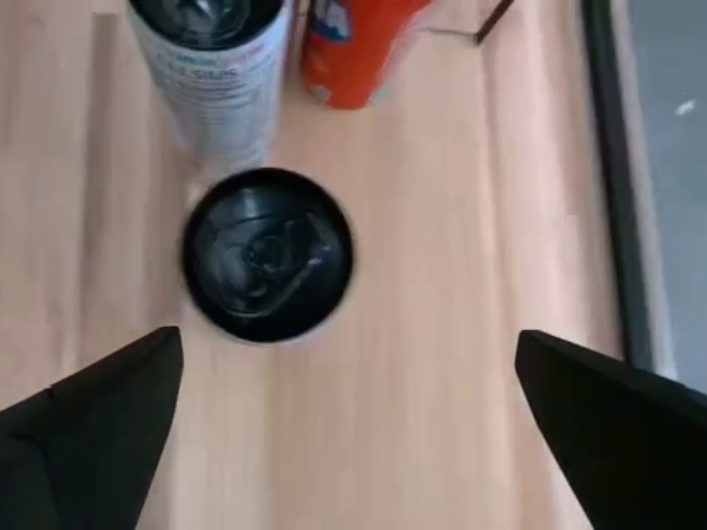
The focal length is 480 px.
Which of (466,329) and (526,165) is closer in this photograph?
(466,329)

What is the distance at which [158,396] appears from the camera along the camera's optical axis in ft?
0.289

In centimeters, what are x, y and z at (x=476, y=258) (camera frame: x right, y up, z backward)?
(8.3, 0.5, -33.4)

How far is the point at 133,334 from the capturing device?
1.044 ft

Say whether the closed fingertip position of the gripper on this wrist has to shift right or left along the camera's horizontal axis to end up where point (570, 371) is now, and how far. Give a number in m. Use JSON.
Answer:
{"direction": "right", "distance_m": 0.037}

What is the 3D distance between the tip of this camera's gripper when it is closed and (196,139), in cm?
15.9

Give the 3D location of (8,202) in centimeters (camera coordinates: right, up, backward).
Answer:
(-24.0, 4.4, -31.2)

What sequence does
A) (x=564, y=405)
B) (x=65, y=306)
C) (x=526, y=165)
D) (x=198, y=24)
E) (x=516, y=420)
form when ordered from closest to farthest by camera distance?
1. (x=564, y=405)
2. (x=198, y=24)
3. (x=65, y=306)
4. (x=516, y=420)
5. (x=526, y=165)

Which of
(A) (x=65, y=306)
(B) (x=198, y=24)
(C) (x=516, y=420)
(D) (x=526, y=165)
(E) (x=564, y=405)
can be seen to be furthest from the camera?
(D) (x=526, y=165)

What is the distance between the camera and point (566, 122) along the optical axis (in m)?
0.417

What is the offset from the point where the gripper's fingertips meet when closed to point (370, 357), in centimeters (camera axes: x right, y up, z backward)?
(0.8, -4.0, -19.7)

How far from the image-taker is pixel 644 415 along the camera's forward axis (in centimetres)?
7.5

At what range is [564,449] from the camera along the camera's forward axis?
0.306 ft

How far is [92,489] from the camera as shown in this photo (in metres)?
0.067

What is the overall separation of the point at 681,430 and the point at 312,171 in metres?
0.272

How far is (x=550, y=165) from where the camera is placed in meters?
0.408

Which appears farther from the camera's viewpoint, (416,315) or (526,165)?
(526,165)

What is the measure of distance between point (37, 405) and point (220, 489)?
9.41 inches

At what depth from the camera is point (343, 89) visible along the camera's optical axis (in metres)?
0.294

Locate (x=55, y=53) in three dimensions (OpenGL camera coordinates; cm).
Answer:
(-22.0, 15.6, -33.4)

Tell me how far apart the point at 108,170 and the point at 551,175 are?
0.347m

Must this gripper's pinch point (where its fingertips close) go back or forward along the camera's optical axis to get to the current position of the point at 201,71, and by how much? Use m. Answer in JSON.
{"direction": "forward", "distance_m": 0.051}

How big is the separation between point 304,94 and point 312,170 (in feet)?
0.175

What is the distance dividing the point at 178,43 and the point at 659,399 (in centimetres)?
15.8

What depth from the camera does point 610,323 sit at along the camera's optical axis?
39.7 centimetres

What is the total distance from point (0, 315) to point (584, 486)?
0.350 m

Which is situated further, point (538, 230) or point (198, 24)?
point (538, 230)
